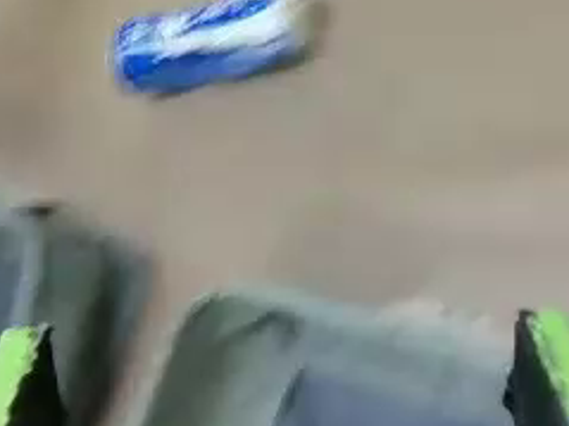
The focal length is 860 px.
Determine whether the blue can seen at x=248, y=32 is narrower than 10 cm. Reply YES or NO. YES
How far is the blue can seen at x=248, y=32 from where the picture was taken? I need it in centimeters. The blue can seen at x=248, y=32 sits about 54.0 cm away.
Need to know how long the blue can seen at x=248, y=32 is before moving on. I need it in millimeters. Roughly 142 mm at its longest.
